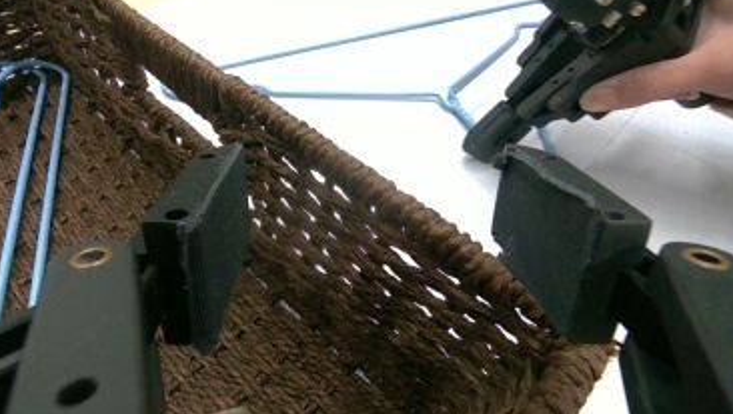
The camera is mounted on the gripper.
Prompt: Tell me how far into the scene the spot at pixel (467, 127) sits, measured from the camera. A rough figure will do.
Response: approx. 33cm

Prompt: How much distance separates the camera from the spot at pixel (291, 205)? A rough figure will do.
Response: approx. 17cm

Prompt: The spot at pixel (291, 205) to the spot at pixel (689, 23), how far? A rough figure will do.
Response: approx. 22cm

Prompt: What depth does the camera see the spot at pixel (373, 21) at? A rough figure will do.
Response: approx. 42cm

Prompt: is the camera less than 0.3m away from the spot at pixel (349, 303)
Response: yep

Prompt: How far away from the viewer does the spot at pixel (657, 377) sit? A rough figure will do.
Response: approx. 7cm

